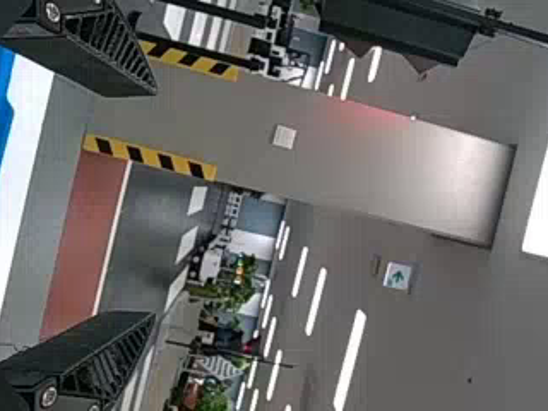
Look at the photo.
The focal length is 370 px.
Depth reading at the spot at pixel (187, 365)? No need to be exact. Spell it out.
Six hundred eighty-nine centimetres.
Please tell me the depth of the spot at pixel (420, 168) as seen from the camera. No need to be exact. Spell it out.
Two hundred thirty-two centimetres.
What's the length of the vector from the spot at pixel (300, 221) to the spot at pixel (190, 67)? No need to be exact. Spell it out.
Four hundred forty-eight centimetres.
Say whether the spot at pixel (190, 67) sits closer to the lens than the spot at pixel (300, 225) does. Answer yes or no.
Yes.
